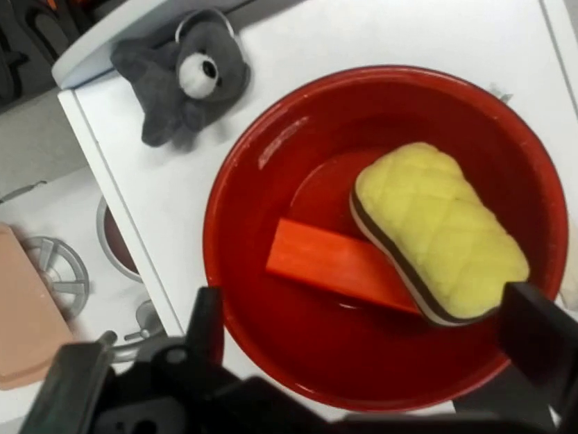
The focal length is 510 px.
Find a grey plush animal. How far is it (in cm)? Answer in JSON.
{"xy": [193, 76], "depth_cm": 23.3}
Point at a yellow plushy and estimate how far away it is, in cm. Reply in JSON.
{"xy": [440, 223], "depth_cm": 22.2}
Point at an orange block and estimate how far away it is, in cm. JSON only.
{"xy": [335, 263], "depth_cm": 26.3}
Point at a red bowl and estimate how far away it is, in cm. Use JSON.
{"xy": [383, 378], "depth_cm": 25.2}
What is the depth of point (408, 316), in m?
0.28
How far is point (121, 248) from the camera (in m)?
0.70
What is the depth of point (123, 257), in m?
0.69
